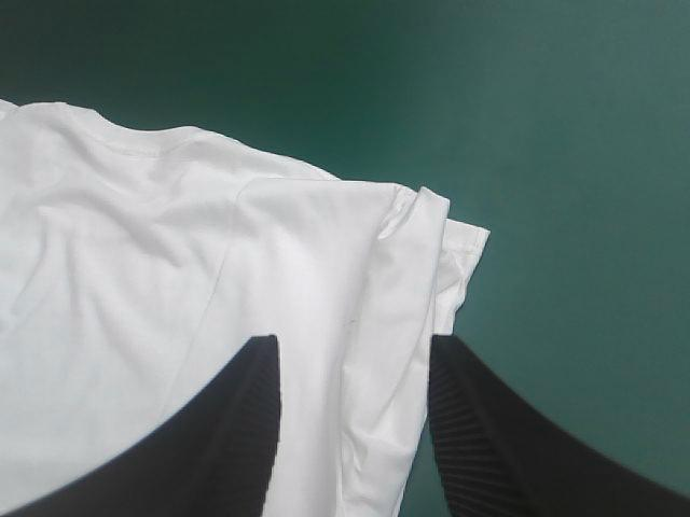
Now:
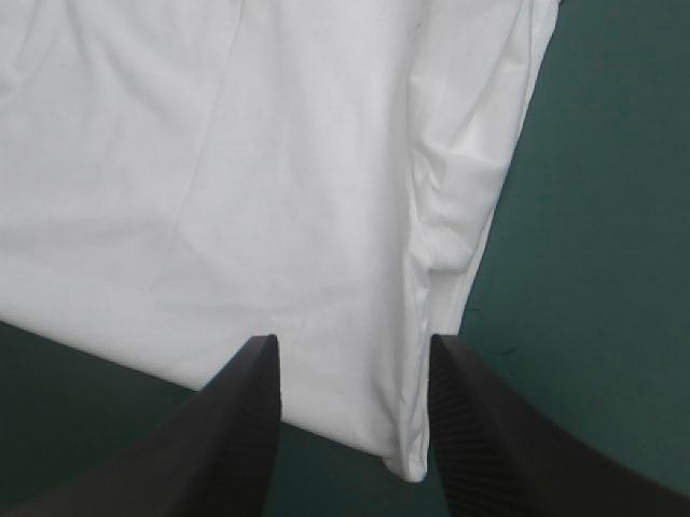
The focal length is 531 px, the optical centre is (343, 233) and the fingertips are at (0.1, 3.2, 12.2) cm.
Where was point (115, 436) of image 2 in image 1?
out of view
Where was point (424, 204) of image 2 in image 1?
[348, 483]
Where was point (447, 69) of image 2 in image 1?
[371, 366]
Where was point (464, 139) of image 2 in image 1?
[382, 425]
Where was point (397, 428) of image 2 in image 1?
out of view
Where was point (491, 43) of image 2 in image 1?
[404, 347]
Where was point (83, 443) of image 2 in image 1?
out of view
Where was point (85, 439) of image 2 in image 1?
out of view
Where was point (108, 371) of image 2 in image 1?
out of view
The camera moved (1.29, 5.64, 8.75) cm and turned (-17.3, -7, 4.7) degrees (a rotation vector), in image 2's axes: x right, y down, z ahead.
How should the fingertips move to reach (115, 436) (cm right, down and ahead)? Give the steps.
In image 1: out of view, so can't triangulate
Estimated depth ≈ 27.7 cm
Right of the camera ≈ -11.7 cm
Down from the camera ≈ 10.5 cm
From the fingertips = (right, down, depth) - fingertips = (-11.7, 10.5, 27.7) - (0.1, 3.2, 12.2) = (-11.8, 7.3, 15.5) cm
Between the fingers? no
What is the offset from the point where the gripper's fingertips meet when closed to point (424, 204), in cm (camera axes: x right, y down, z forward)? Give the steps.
In image 1: (348, 483)
Lens distortion: small
With the camera's turn undone = (348, 483) rotated by (17.3, 7, -4.7) degrees = (423, 305)
Shift in y = 305 - 204 = 101 px
Pixels from centre = 305 - 233 = 72 px
Depth = (focal length · move down - pixels from centre · move ahead) / shift = (531 · 5.64 - 72 · 8.75) / 101 = (2994.84 - 630) / 101 = 2364.84 / 101 = 23.4 cm
Right of the camera = (x - centre x) · depth / focal length = (424 - 343) · 23.4 / 531 = 3.6 cm
Down from the camera = (y - centre y) · depth / focal length = (204 - 233) · 23.4 / 531 = -1.3 cm
From the fingertips = (right, down, depth) - fingertips = (3.6, -1.3, 23.4) - (0.1, 3.2, 12.2) = (3.5, -4.5, 11.2) cm
Between the fingers? no
